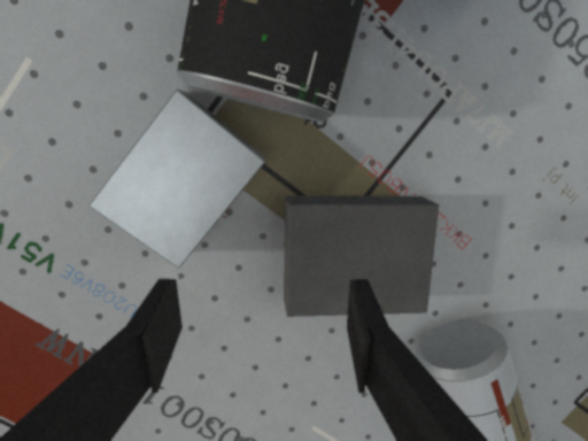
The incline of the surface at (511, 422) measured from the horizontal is 19°.
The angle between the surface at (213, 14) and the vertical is 51°.
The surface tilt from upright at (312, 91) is 55°.
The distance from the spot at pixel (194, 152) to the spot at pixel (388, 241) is 0.115 m.
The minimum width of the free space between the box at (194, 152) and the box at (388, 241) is 0.024 m.
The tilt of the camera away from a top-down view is 15°.
